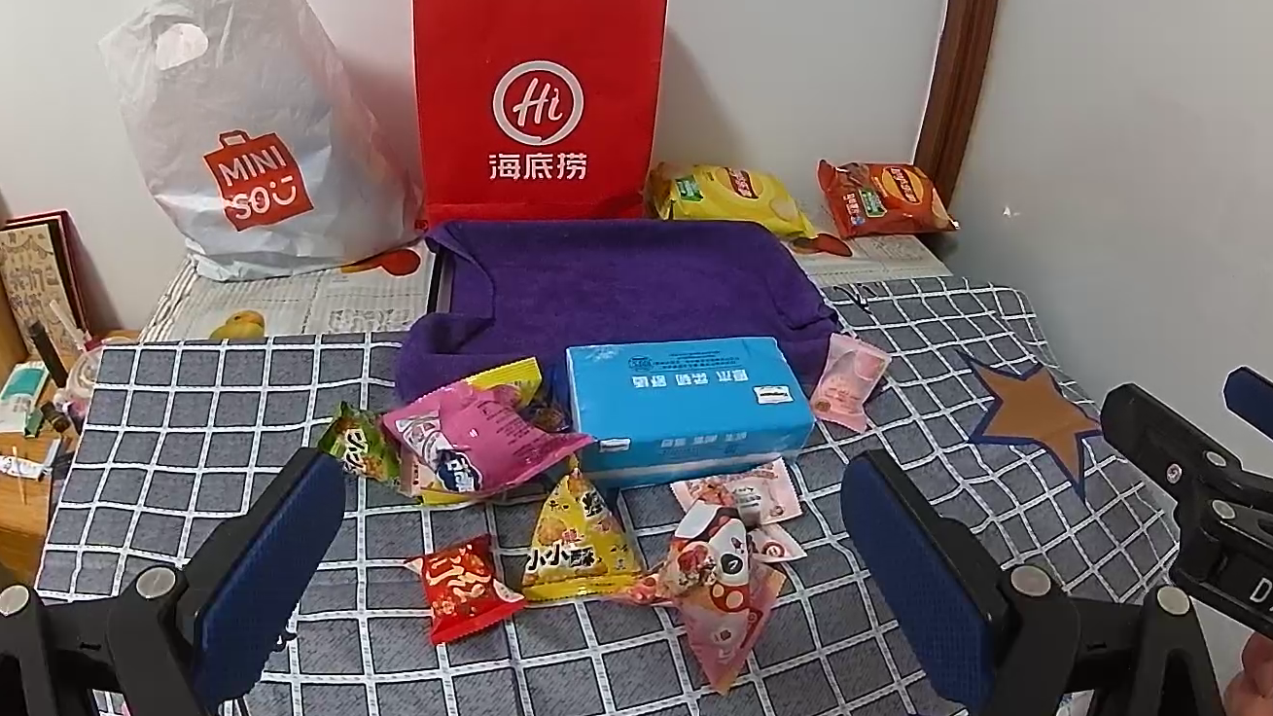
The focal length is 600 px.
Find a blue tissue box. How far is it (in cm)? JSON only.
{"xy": [678, 408], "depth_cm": 36.8}
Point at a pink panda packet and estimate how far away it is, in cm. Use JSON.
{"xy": [856, 364], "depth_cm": 44.2}
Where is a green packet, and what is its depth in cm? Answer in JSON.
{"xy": [353, 434], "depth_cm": 33.8}
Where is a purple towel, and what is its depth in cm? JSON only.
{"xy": [537, 289], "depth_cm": 55.3}
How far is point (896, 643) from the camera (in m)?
0.282
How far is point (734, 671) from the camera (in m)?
0.269
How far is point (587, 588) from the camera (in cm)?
31.2
